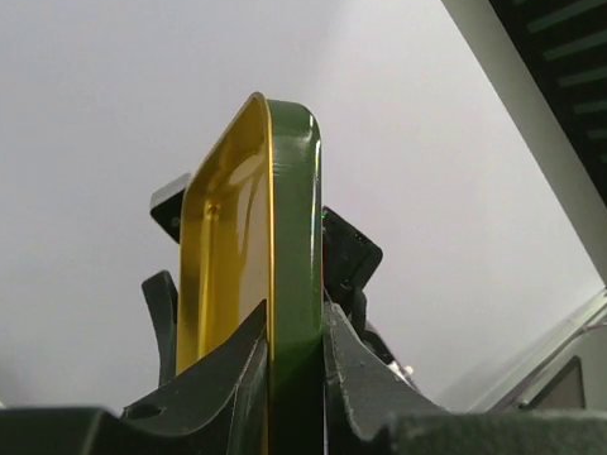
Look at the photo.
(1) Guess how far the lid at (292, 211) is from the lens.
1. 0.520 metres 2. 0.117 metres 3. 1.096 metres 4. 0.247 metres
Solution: 2
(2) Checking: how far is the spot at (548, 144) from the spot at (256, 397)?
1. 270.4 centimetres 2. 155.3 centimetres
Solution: 1
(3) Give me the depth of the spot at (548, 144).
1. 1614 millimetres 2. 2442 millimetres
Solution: 2
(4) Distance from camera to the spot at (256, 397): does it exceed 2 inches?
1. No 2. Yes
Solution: 2
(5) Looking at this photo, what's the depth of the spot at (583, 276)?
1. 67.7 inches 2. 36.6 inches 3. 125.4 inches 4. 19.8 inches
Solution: 2
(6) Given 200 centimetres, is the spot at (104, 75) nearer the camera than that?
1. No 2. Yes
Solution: 2
